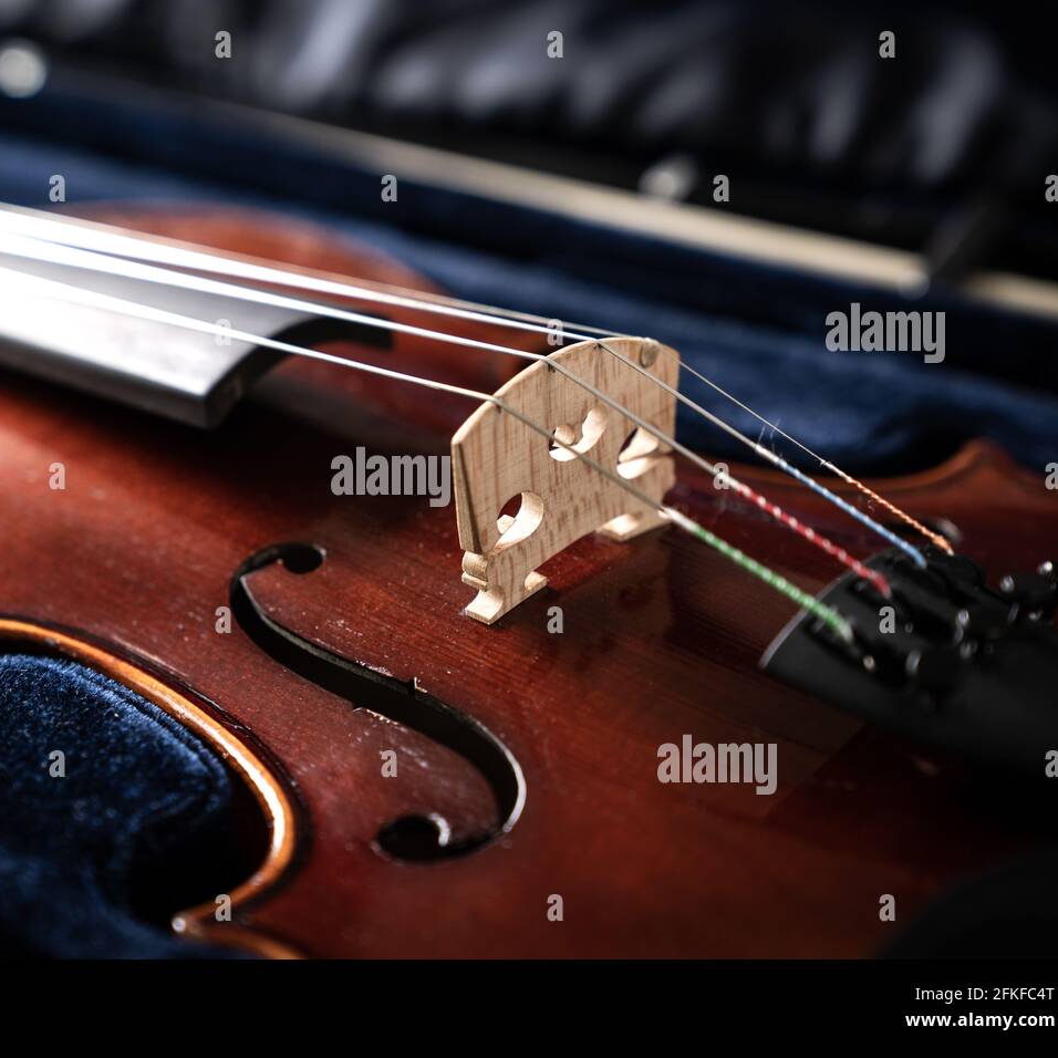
Q1. Tell me the distance from the camera to the f-hole seen at (390, 707).
A1. 11.9 in

